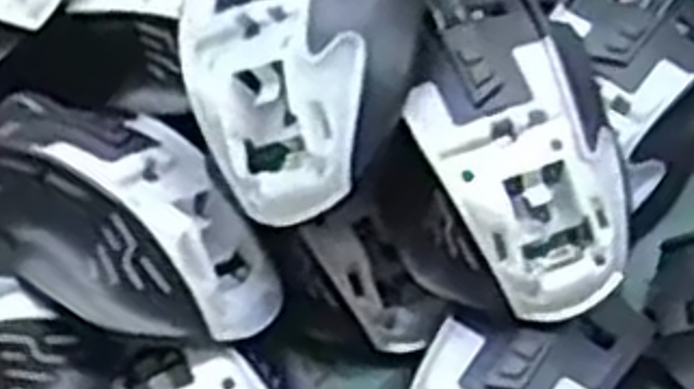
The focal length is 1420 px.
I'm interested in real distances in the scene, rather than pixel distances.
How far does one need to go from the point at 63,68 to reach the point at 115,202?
0.237 feet

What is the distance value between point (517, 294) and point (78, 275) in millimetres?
129

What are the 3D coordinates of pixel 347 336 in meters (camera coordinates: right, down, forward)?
(0.000, 0.046, 0.461)

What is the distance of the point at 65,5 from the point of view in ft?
1.566

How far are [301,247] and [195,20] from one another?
76mm

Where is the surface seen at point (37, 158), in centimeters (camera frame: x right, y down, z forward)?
(-9.0, -1.0, 43.2)

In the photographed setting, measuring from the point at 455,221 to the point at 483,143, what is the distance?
25mm

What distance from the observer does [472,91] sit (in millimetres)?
423

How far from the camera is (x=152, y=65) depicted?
478 millimetres

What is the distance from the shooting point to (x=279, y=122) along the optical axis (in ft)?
1.400

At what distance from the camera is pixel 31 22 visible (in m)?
0.471

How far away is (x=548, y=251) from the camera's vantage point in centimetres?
43.5

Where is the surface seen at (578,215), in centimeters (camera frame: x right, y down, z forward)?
(7.1, 0.6, 43.1)

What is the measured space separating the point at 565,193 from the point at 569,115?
24mm

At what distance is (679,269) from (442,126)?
0.100 meters

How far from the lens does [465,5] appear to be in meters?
0.451

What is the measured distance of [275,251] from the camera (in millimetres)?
454

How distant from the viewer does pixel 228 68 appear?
1.405ft
